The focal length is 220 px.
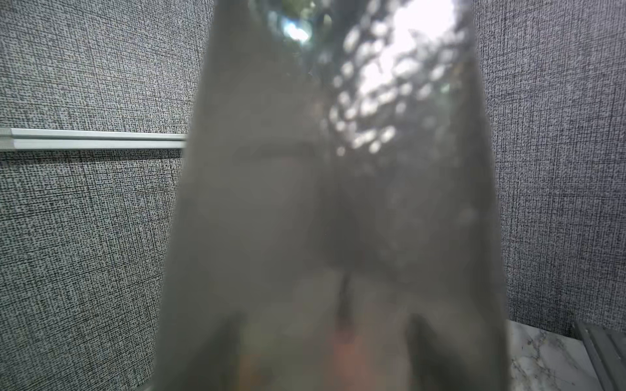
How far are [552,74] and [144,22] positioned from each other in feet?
2.740

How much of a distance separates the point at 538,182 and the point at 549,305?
0.898 feet

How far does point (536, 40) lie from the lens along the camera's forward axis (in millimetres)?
457

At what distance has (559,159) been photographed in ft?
1.515

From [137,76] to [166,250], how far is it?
0.339 meters

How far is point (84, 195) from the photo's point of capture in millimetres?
382

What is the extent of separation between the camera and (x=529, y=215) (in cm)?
50.5

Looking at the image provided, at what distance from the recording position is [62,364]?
37.0 centimetres

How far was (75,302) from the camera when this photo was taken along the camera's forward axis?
37.9 cm

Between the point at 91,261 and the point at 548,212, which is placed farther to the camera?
the point at 548,212

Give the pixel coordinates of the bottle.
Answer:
(305,203)

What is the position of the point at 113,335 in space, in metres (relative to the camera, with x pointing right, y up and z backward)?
(-0.397, -0.248, -0.419)

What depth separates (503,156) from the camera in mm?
521

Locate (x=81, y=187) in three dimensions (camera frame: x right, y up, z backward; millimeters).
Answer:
(-413, 19, -379)

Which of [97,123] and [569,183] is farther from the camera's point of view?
[569,183]

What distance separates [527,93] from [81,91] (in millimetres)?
871

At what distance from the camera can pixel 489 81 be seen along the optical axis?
1.694 feet
